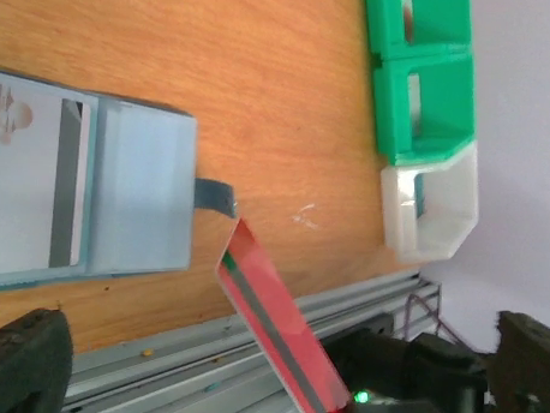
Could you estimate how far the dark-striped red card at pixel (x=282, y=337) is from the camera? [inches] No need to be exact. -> That's 6in.
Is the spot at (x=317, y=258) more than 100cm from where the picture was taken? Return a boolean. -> false
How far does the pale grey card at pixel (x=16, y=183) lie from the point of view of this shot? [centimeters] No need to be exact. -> Roughly 21cm from the viewpoint.
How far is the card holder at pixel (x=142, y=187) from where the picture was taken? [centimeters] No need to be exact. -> It's roughly 28cm from the lens.
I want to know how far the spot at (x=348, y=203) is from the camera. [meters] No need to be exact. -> The depth is 0.52m.
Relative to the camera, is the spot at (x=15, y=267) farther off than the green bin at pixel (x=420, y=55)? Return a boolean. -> false
